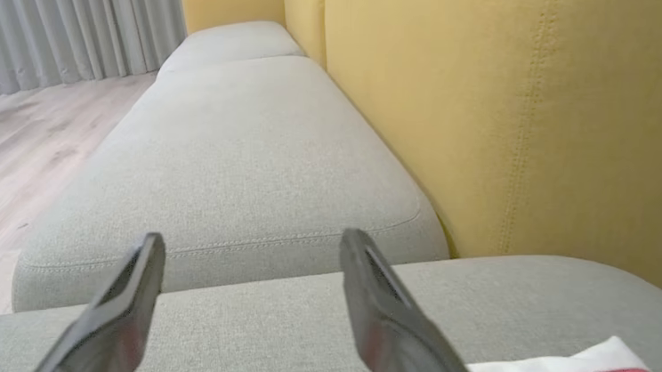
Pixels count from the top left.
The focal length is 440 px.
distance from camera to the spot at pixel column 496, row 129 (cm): 49.3
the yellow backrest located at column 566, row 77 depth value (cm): 43.8
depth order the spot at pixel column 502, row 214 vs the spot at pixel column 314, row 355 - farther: spot at pixel column 502, row 214
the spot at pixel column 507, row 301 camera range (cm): 36.2
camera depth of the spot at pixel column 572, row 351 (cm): 31.2
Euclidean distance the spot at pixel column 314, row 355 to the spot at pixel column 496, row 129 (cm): 31.8
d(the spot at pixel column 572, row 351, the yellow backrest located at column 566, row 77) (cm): 24.6
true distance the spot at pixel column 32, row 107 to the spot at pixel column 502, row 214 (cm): 308.9
